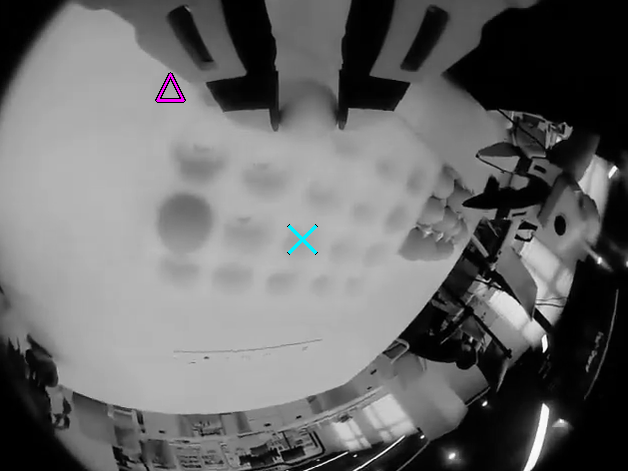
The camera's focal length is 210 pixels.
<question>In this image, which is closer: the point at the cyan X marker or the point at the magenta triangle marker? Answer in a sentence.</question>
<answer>In the comparison between the point at the cyan X marker and the point at the magenta triangle marker, the closer to the camera is the point at the magenta triangle marker.</answer>
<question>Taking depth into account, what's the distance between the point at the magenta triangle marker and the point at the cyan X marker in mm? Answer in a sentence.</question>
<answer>The actual distance between the point at the magenta triangle marker and the point at the cyan X marker is close to 168 mm.</answer>
